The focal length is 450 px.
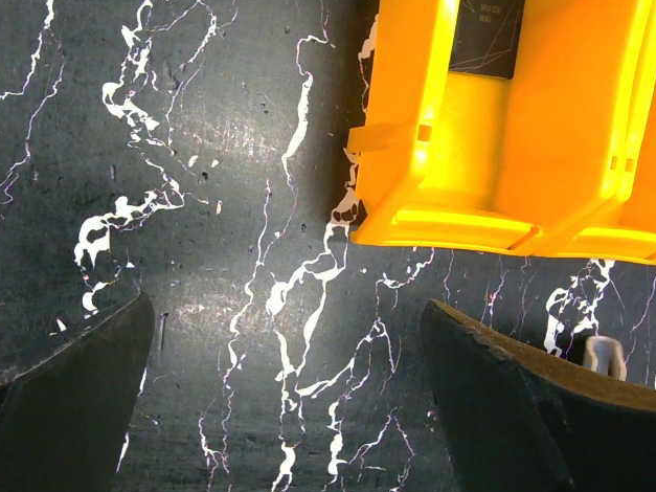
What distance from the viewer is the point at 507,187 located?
29.9 cm

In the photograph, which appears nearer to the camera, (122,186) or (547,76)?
(122,186)

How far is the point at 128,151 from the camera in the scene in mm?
225

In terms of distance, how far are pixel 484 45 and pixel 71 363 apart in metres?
0.289

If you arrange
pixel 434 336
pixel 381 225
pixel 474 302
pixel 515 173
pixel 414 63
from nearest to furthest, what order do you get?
pixel 434 336 → pixel 414 63 → pixel 381 225 → pixel 515 173 → pixel 474 302

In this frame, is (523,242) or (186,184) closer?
(186,184)

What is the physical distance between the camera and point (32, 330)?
220 mm

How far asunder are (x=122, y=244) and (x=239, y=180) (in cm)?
7.1

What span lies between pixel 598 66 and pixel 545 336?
19.4cm

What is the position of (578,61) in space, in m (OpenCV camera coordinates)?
(0.136, -0.101, 0.258)

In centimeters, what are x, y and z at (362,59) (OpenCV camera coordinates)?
(1.9, -10.8, 26.5)

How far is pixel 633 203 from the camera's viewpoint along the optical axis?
0.352 m

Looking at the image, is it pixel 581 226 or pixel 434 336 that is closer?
pixel 434 336

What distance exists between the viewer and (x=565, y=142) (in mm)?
262

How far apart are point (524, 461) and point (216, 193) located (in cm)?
19.9

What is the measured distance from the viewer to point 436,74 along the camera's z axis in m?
0.196

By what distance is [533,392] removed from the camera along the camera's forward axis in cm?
8.3

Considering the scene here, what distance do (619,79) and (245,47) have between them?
0.190m

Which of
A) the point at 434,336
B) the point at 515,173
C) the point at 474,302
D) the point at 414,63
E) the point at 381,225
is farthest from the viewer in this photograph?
the point at 474,302

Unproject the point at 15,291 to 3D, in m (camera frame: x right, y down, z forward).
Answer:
(-0.158, 0.023, 0.214)

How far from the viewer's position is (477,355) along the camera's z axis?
0.107m

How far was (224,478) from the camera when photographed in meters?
0.272

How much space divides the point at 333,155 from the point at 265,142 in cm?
4.1
